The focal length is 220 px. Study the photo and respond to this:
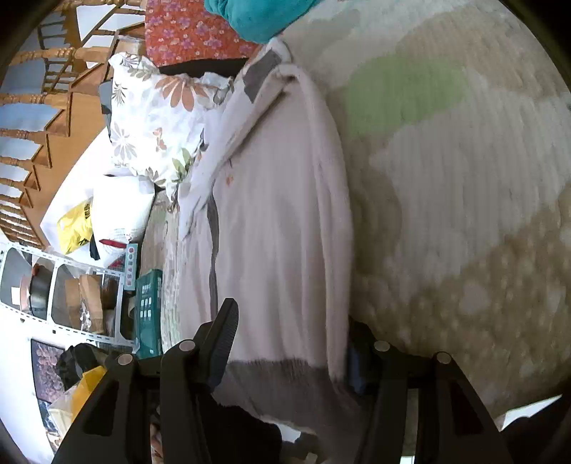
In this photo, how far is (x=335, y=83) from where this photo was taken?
0.477 ft

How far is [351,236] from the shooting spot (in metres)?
0.102

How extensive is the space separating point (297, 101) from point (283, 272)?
0.155m

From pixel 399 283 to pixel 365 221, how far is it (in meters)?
0.037

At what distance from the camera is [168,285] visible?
51.5 cm

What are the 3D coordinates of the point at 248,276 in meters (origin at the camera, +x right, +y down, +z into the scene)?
(-0.029, 0.026, 0.185)

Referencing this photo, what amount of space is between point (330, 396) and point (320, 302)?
55mm

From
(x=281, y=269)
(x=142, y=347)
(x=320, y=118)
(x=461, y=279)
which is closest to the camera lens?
(x=461, y=279)

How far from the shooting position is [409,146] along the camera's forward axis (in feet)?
0.293

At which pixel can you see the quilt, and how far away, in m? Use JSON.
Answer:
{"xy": [464, 221], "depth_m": 0.066}

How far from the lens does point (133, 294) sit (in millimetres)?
1017

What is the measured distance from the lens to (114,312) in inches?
34.51

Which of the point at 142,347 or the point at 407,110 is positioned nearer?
the point at 407,110

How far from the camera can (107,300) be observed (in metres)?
0.913

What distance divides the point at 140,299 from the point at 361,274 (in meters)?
0.762

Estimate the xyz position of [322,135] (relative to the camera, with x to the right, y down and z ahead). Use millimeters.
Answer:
(24, -65, 117)

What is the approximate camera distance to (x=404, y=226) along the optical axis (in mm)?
89

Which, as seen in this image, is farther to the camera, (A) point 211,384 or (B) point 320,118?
(B) point 320,118
